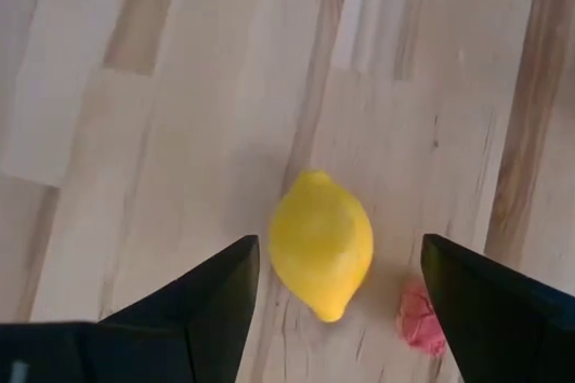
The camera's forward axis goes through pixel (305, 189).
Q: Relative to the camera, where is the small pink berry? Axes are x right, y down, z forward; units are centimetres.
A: (4.5, 5.2, 14.2)
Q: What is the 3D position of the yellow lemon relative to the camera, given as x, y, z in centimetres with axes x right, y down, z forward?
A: (0.4, 2.0, 13.1)
